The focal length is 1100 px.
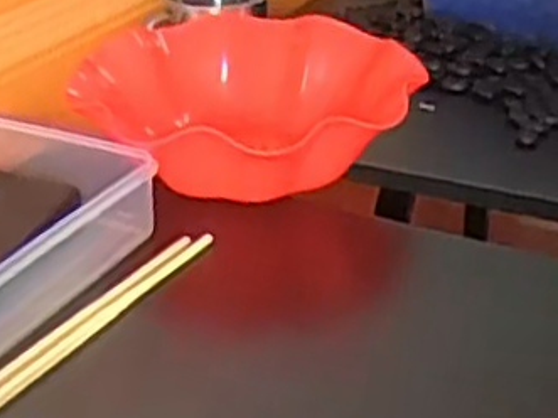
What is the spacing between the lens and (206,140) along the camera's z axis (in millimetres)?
638

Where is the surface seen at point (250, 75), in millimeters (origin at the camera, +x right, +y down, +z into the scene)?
(-22, -99, 811)

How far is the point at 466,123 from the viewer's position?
0.813 meters

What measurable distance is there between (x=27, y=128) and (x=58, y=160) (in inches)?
1.14

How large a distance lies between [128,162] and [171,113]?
107mm

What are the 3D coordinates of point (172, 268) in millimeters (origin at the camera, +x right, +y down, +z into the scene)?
(-62, 34, 630)

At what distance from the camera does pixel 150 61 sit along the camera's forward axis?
0.802m

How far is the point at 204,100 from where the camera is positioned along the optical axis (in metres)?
0.799

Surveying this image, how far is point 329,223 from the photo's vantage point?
0.684 metres

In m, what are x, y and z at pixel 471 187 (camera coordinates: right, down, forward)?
(0.125, -0.014, 0.730)

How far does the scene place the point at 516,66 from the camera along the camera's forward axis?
0.887 m

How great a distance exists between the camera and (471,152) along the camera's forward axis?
2.535 ft

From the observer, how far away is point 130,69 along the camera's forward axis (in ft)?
2.583

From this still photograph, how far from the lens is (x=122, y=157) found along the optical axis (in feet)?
2.243

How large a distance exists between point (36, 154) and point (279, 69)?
205mm

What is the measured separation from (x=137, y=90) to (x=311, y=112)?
129mm
